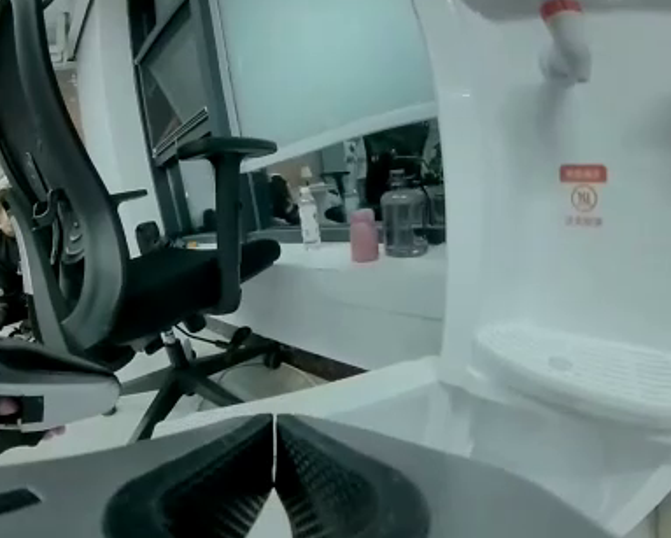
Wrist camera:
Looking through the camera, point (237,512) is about 69 millimeters away.
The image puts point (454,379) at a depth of 225 millimeters.
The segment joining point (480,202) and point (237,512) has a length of 217 millimeters.
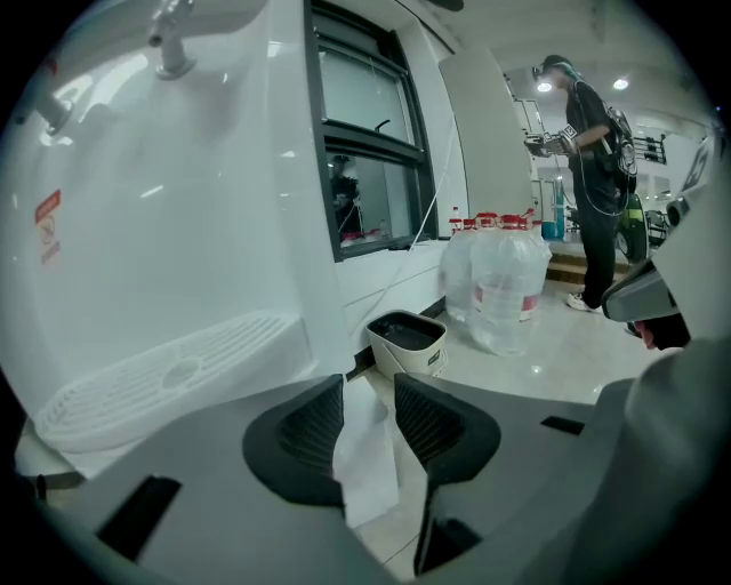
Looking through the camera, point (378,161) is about 1027 millimeters away.
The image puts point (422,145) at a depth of 1024 millimeters.
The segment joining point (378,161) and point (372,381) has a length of 1300 millimeters.
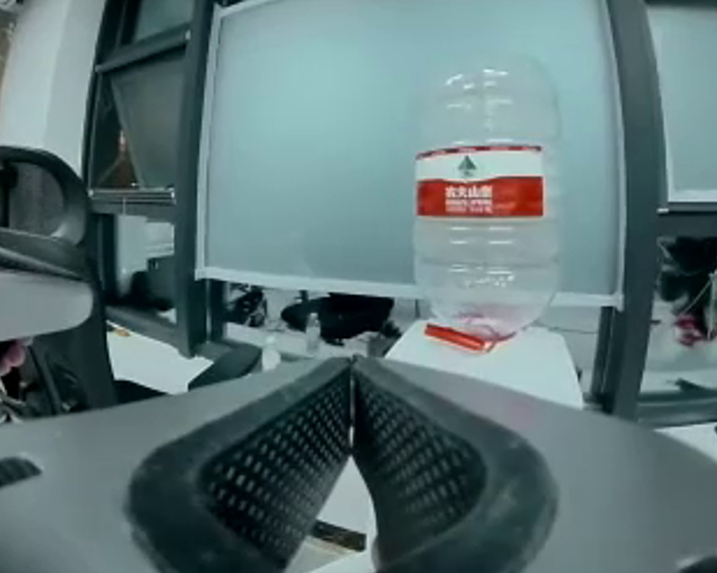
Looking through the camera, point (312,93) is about 1142 millimeters away.
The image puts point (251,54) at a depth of 1192 millimeters.
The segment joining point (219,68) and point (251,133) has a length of 377 millimeters.
